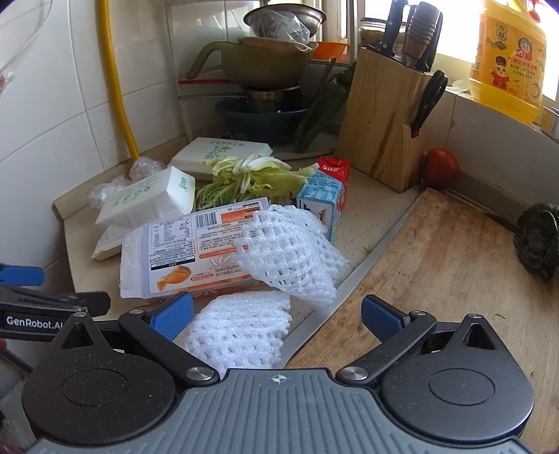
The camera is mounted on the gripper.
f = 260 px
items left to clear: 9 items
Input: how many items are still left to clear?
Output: 9 items
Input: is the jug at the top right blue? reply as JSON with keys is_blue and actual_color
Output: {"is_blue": false, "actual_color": "yellow"}
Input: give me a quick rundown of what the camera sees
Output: A cluttered kitchen counter with bubble-wrapped items, food packaging, leafy greens, stacked bowls and a knife block, with a black gripper in the foreground.
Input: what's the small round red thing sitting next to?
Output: It's next to the wooden knife block.
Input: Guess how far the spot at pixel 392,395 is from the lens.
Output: 1.8 inches
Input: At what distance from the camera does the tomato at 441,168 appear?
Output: 13.6 inches
